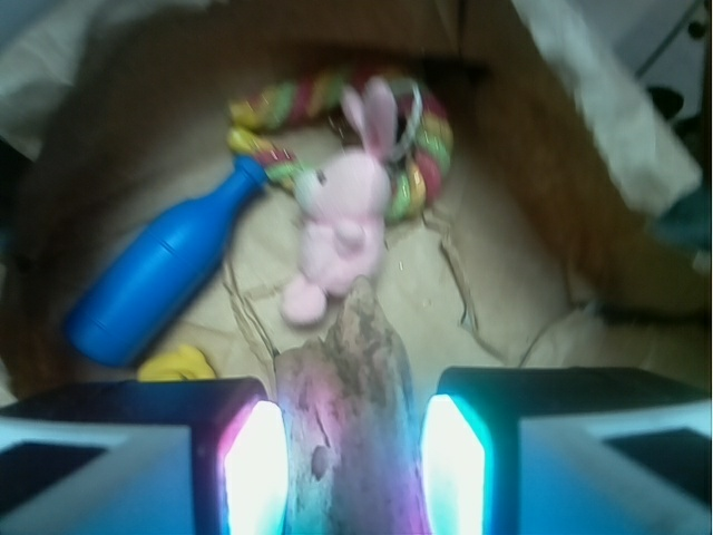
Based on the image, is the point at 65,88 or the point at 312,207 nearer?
the point at 65,88

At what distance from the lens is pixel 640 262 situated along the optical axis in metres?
0.145

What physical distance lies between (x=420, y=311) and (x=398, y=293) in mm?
15

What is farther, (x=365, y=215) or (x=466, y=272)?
(x=466, y=272)

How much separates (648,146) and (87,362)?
0.238 m

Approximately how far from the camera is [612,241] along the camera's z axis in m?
0.166

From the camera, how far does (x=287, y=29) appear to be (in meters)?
0.151

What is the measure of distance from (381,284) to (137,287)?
4.51 inches

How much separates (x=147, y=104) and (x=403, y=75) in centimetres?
11.7

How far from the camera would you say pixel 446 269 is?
19.5 centimetres

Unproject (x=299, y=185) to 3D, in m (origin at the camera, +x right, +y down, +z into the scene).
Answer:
(-0.017, -0.038, 0.159)

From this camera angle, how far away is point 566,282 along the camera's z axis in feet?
0.623

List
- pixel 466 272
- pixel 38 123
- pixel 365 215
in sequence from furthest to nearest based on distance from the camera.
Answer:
pixel 466 272 → pixel 365 215 → pixel 38 123

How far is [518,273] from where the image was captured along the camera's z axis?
0.196 meters

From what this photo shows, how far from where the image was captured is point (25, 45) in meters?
0.104

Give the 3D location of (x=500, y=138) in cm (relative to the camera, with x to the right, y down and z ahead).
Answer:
(8.8, -7.3, 19.5)

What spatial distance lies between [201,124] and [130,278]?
82 mm

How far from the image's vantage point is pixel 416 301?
19.2cm

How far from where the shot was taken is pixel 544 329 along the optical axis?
0.191 m

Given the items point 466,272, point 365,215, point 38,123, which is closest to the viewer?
point 38,123

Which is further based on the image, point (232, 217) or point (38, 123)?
point (232, 217)

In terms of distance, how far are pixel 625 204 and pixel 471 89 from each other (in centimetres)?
11.7

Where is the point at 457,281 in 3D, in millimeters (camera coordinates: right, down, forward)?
(63, 5, 194)
